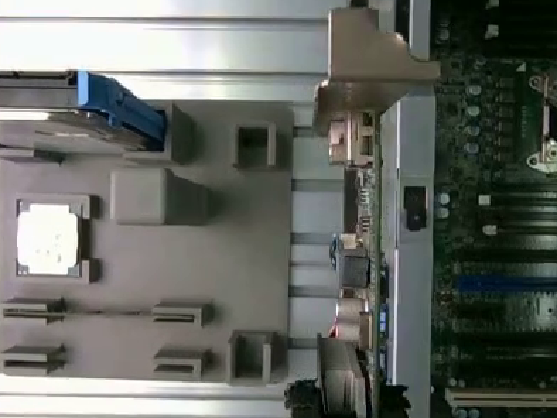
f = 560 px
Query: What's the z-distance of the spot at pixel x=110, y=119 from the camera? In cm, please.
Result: about 29.0 cm
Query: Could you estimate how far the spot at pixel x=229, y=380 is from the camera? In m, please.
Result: about 0.372 m
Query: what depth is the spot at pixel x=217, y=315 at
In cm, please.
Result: about 41.3 cm
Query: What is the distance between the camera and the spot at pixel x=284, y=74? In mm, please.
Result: about 419 mm
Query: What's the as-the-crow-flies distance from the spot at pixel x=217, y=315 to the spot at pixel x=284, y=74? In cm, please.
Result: about 18.6 cm
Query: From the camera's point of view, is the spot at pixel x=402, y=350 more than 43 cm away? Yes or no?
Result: no
